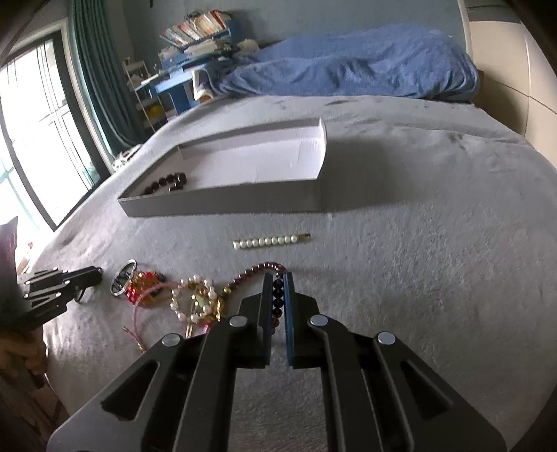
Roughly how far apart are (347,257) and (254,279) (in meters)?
0.073

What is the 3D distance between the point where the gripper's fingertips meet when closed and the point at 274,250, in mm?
51

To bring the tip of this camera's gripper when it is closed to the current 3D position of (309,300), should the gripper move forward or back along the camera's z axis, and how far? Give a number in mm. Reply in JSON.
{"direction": "back", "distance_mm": 34}

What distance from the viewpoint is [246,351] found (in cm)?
6.6

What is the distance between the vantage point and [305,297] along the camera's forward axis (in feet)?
0.318

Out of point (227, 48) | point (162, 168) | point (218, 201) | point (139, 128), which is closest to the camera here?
point (218, 201)

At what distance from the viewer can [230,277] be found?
6.46 inches

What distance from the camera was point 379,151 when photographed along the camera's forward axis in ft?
0.907

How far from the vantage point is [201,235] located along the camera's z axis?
0.210 m

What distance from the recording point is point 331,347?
63mm

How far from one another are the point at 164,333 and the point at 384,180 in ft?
0.861

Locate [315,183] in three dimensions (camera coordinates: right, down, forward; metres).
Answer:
(0.034, -0.038, 0.179)

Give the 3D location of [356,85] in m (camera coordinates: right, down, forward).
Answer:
(0.332, -0.590, 0.695)

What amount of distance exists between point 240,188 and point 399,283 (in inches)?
6.18

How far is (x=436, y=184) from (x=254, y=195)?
208mm

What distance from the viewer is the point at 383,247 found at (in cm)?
15.4

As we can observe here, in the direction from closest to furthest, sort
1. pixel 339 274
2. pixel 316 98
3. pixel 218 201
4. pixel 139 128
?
pixel 339 274
pixel 218 201
pixel 316 98
pixel 139 128

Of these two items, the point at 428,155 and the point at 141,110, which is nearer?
the point at 428,155

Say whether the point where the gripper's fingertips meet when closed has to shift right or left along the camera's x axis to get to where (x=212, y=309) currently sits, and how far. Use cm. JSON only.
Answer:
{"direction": "left", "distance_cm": 4.6}

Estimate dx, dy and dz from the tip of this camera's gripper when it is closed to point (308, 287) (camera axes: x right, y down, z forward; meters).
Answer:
(0.022, 0.005, 0.015)

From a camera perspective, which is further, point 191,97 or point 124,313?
point 191,97

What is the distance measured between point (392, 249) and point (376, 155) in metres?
0.171

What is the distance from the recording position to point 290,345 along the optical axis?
0.069m

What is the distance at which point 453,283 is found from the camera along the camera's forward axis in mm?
113

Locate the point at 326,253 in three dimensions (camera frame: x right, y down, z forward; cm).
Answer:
(3.9, 2.0, 16.4)

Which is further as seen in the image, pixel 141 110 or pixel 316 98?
pixel 141 110

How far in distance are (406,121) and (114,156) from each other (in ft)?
7.049
